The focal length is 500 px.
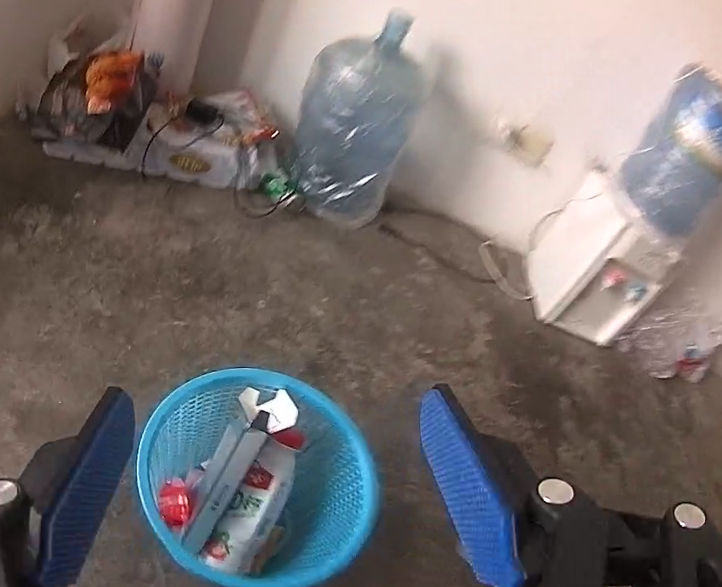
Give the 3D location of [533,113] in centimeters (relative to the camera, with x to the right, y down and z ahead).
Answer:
(46.0, -45.2, 118.4)

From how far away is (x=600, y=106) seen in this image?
1.134 metres

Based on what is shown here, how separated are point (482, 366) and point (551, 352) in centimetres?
26.3

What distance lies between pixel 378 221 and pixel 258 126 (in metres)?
0.375

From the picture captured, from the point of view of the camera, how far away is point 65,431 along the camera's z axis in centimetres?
59.7

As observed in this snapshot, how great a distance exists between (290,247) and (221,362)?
34.2 centimetres

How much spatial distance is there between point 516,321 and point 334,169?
1.905 feet

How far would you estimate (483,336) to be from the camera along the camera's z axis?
1.118 m

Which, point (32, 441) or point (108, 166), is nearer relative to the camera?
point (32, 441)

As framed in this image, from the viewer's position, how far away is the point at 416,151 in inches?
51.08

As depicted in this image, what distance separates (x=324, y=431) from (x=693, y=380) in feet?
4.895

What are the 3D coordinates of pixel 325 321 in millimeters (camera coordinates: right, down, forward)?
(-66, 54, 950)

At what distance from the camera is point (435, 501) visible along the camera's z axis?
2.580ft

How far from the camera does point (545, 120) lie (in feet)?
3.893

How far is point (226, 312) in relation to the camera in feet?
2.841

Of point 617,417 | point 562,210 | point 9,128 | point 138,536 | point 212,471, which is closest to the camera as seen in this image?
point 212,471

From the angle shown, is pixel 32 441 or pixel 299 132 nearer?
pixel 32 441

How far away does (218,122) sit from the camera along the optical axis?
1060 mm

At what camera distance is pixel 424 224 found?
1.328 meters

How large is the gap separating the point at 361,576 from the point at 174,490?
0.340 m

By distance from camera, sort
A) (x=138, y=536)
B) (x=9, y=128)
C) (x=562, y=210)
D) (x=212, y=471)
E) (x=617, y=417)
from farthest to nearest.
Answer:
(x=562, y=210) → (x=617, y=417) → (x=9, y=128) → (x=138, y=536) → (x=212, y=471)

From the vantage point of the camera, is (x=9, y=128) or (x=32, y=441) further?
(x=9, y=128)

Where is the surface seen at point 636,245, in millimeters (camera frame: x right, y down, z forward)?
(667, -104, 1069)
